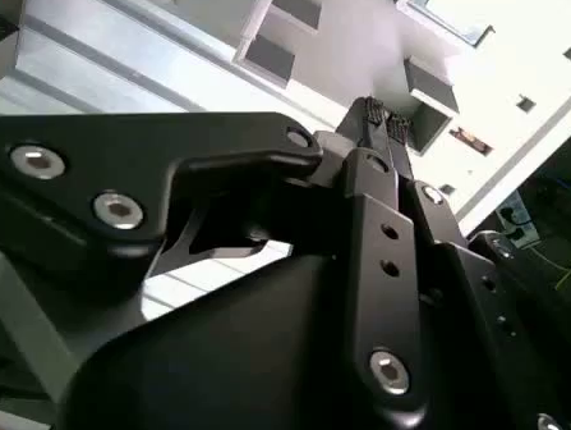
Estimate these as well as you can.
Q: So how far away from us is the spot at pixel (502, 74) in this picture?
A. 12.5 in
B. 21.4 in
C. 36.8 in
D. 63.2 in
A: A. 12.5 in
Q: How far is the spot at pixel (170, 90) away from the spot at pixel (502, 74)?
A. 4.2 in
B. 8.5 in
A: B. 8.5 in
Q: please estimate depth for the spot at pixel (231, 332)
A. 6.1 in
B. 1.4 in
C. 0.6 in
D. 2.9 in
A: D. 2.9 in
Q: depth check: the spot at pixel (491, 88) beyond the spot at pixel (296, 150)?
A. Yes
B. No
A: A. Yes
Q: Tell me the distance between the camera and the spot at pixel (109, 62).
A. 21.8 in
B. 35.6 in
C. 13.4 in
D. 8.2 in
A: C. 13.4 in
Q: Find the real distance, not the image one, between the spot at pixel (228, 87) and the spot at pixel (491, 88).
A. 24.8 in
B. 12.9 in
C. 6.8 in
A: C. 6.8 in
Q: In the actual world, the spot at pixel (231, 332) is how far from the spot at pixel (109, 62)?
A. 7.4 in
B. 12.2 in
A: B. 12.2 in
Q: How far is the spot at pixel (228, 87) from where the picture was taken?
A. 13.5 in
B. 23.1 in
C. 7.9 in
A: A. 13.5 in
